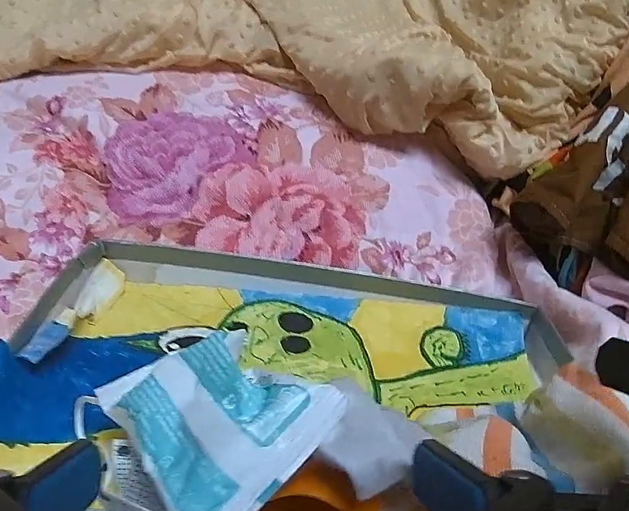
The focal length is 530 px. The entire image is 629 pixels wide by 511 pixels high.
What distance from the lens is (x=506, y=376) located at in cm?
36.8

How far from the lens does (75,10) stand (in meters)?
0.496

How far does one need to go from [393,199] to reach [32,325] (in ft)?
1.121

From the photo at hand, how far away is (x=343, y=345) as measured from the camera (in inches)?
14.62

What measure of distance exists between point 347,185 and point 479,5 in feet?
1.154

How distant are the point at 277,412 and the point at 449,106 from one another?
414mm

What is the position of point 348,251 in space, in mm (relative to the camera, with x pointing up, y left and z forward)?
(4, -30, 463)

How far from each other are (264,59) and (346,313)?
0.982ft

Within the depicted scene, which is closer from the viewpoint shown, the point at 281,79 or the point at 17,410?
the point at 17,410

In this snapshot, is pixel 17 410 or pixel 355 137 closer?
pixel 17 410

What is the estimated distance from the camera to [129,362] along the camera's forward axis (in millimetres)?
321

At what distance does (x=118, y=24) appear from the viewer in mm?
483

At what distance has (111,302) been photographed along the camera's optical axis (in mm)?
369

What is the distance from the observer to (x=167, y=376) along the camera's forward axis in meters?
0.225

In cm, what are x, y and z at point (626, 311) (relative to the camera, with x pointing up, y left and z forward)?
(-3.9, -26.7, 39.1)

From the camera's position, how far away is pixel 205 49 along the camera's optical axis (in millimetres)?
512

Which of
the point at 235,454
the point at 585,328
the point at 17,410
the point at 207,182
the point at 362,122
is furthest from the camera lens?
the point at 362,122

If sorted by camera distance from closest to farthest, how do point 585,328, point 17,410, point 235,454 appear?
point 235,454 → point 17,410 → point 585,328

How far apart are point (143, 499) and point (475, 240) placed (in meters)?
0.411

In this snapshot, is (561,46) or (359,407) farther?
(561,46)

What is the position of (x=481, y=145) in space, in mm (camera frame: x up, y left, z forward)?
(112, -167, 504)

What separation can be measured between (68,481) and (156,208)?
0.356 m

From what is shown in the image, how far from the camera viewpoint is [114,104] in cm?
47.6
